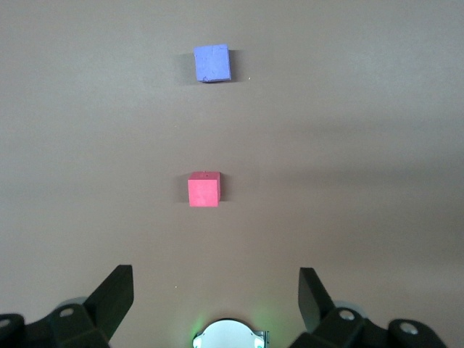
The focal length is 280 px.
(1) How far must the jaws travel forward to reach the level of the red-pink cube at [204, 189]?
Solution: approx. 41.7 cm
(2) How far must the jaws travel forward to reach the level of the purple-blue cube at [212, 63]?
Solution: approx. 36.9 cm
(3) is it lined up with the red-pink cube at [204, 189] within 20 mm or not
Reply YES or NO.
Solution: NO
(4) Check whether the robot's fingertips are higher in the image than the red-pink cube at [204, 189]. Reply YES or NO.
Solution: NO
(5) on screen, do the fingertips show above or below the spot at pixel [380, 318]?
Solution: above
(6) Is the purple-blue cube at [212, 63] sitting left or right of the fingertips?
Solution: left
